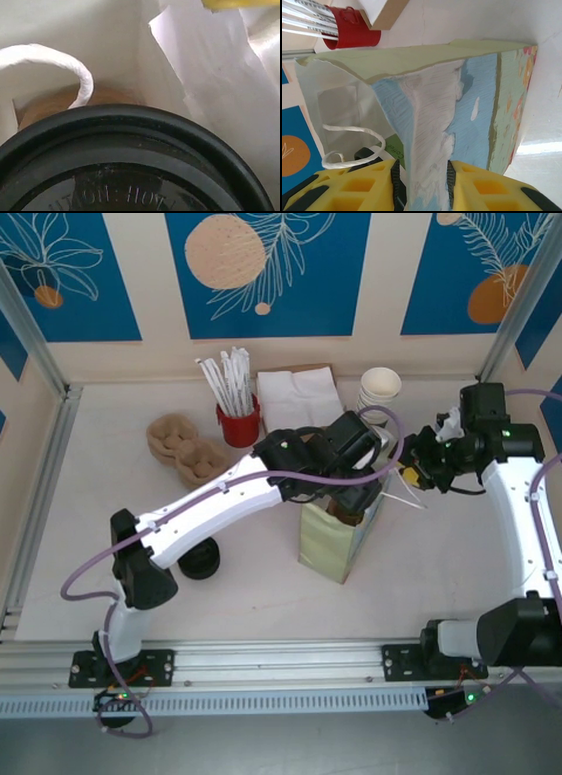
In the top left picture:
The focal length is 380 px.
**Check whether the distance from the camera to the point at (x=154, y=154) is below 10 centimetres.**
Yes

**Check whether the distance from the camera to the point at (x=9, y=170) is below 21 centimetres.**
Yes

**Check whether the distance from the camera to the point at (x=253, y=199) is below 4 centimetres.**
No

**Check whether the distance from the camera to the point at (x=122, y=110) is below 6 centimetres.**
No

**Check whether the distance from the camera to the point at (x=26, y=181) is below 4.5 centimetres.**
No

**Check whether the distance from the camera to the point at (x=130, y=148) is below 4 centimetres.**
No

